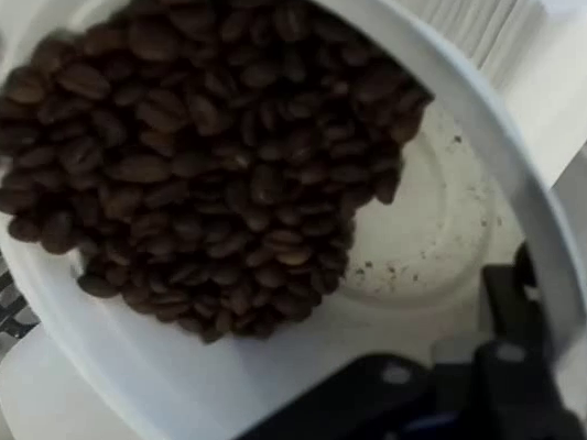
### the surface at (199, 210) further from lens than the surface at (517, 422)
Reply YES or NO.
YES.

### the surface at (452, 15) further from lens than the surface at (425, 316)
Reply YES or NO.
YES.

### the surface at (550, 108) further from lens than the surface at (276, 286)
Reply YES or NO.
YES.

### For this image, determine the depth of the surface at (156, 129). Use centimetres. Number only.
19.0

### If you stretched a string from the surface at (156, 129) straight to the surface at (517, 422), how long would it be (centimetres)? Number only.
11.8

